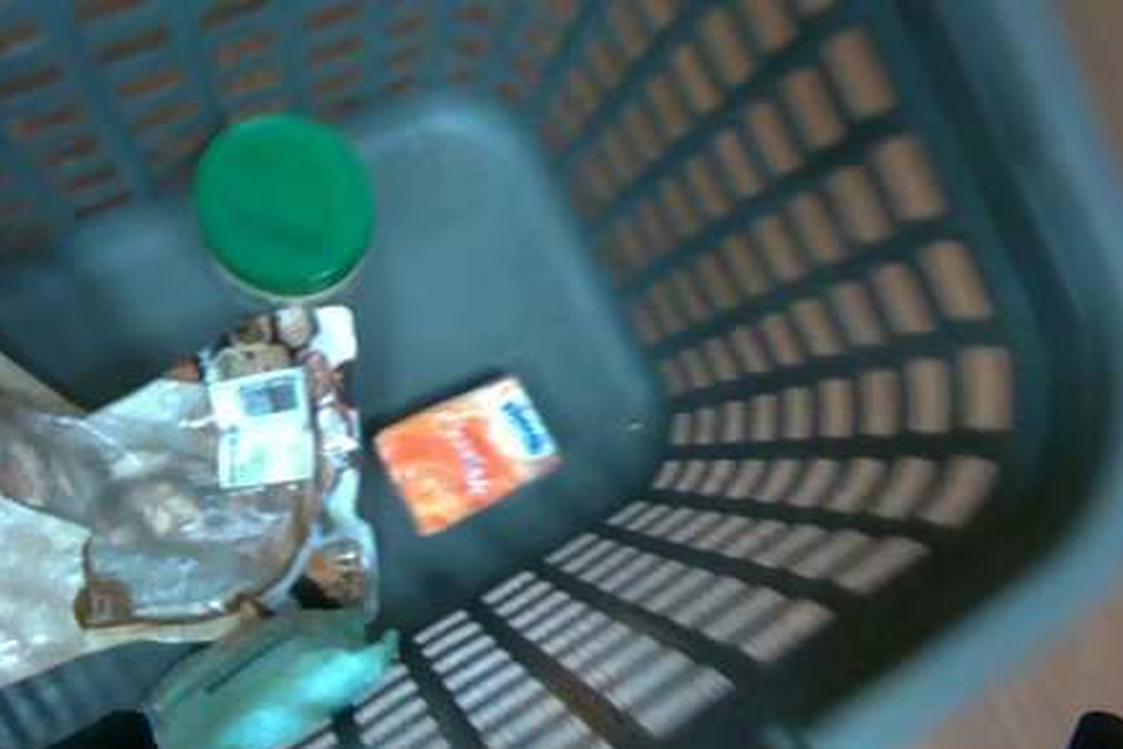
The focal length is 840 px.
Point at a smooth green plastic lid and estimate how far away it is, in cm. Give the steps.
Pixel: (287, 205)
Edge pixels: (285, 114), (285, 295)
Apparent size = 295 - 114 = 181 px
True size: about 6.8 cm
Depth = focal length * true size / apparent size = 840 * 6.8 / 181 = 31.6 cm
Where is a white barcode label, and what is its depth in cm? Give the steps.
Pixel: (256, 401)
Edge pixels: (255, 376), (269, 481)
Apparent size = sqrt((269 - 255)^2 + (481 - 376)^2) = 106 px
True size: about 4.4 cm
Depth = focal length * true size / apparent size = 840 * 4.4 / 106 = 34.9 cm
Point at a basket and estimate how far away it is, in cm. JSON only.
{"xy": [762, 220], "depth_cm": 31.5}
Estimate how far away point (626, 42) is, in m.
0.33
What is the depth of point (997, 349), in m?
0.24
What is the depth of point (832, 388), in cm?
32.1
